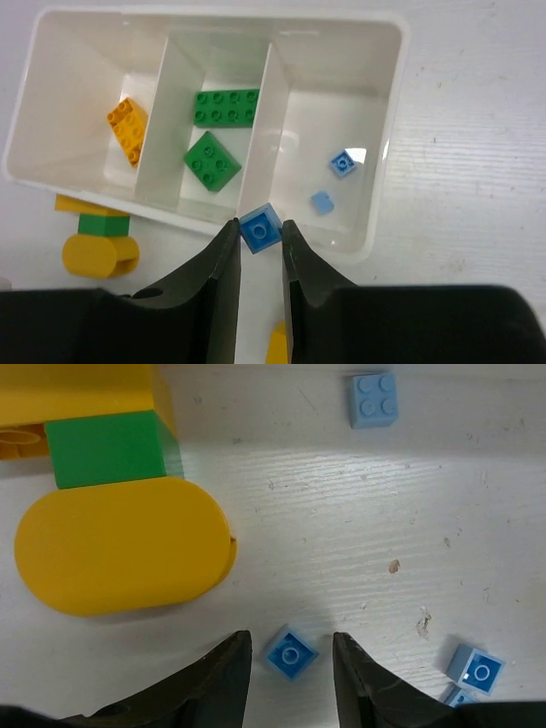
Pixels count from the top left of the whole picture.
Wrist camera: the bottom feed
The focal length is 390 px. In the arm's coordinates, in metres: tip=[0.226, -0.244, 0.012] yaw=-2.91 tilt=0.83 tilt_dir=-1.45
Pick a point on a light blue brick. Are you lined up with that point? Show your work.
Light blue brick: at (373, 400)
Going straight down, the gripper lands at: (296, 641)
Error right in the picture ≈ 0.029 m
Error up in the picture ≈ 0.089 m
Picture right, in the arm's axes = (cos(yaw), sin(yaw)) = (cos(-2.91), sin(-2.91)) = (-0.973, -0.230)
Picture up, in the arm's axes = (-sin(yaw), cos(yaw)) = (0.230, -0.973)
Move = error right × picture right + error up × picture up = 0.029 × (-0.973, -0.230) + 0.089 × (0.230, -0.973) = (-0.008, -0.093) m
Goal = tip + move = (0.226, -0.244) + (-0.008, -0.093) = (0.218, -0.337) m
Length of the move = √((-0.008)² + (-0.093)²) = 0.093 m
Lined up (within 0.02 m)? 0.093 ≥ 0.02, so no
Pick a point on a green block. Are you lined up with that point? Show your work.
Green block: at (109, 448)
Going straight down, the gripper lands at: (296, 641)
Error right in the picture ≈ -0.056 m
Error up in the picture ≈ 0.063 m
Picture right, in the arm's axes = (cos(yaw), sin(yaw)) = (cos(-2.91), sin(-2.91)) = (-0.973, -0.230)
Picture up, in the arm's axes = (-sin(yaw), cos(yaw)) = (0.230, -0.973)
Move = error right × picture right + error up × picture up = -0.056 × (-0.973, -0.230) + 0.063 × (0.230, -0.973) = (0.069, -0.048) m
Goal = tip + move = (0.226, -0.244) + (0.069, -0.048) = (0.295, -0.292) m
Length of the move = √(0.069² + (-0.048)²) = 0.084 m
Lined up (within 0.02 m)? 0.084 ≥ 0.02, so no
